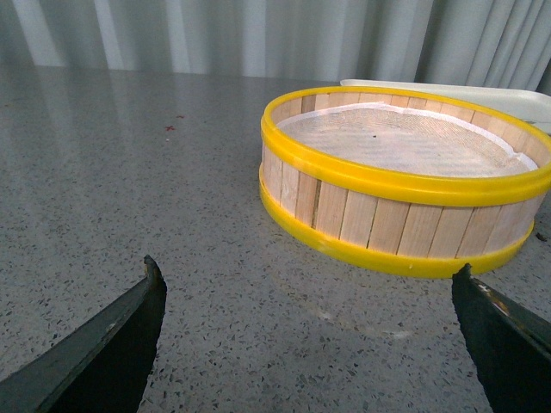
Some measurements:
Say the depth of the spot at (138, 397). Approx. 84 millimetres
Report the depth value at the spot at (19, 301). Approx. 183 millimetres
Report the depth value at the spot at (67, 180). Approx. 300 millimetres
150 millimetres — is the spot at (510, 170) closer than that to the camera? (yes/no) No
Can you see whether the spot at (187, 391) or the spot at (102, 13) is farther from the camera? The spot at (102, 13)
